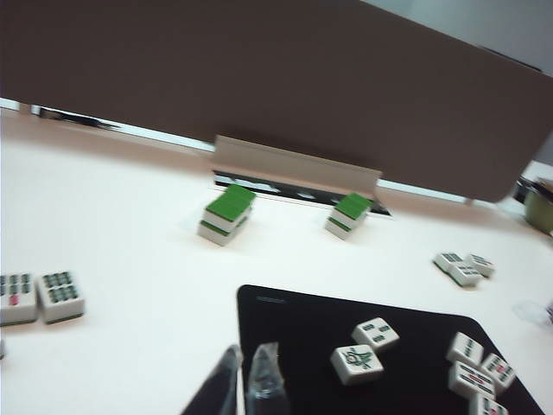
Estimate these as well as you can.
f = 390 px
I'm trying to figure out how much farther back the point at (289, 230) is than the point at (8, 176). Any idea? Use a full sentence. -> From the camera, the point at (289, 230) is more distant than the point at (8, 176) by 4.7 in.
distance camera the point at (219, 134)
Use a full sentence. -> By my estimate, the point at (219, 134) is 30.1 in from the camera.
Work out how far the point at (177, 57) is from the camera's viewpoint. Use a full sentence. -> The point at (177, 57) is at a depth of 26.1 in.
